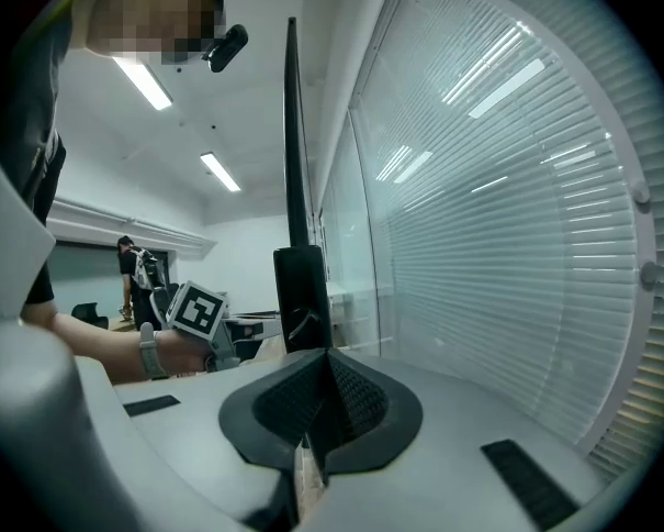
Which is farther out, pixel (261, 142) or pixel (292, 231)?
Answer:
pixel (261, 142)
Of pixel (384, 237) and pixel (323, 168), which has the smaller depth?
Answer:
pixel (384, 237)
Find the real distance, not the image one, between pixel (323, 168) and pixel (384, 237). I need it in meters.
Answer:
around 2.20 m
